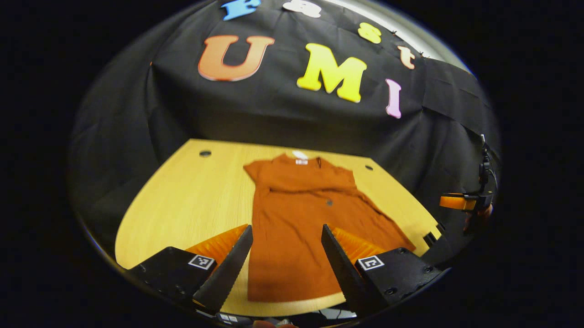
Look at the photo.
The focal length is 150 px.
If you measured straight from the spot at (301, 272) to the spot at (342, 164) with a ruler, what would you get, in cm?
Somewhere around 60.0 cm.
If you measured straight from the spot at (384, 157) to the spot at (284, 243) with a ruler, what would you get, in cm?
Somewhere around 95.6 cm.
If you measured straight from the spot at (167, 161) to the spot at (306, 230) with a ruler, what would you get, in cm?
Somewhere around 53.6 cm.
